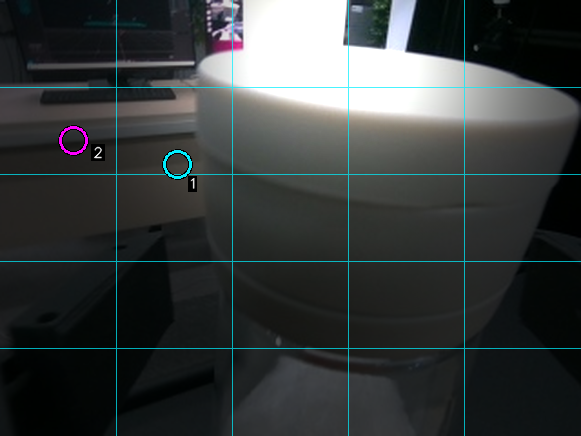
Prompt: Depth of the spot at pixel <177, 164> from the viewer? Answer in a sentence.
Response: The estimated depth of the spot at pixel <177, 164> from the camera is 4.8 feet.

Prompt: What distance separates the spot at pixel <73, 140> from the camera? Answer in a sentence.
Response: The spot at pixel <73, 140> sits 4.3 feet from the camera.

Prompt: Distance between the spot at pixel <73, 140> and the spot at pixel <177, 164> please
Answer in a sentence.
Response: The spot at pixel <73, 140> and the spot at pixel <177, 164> sit about 1.1 feet from each other.

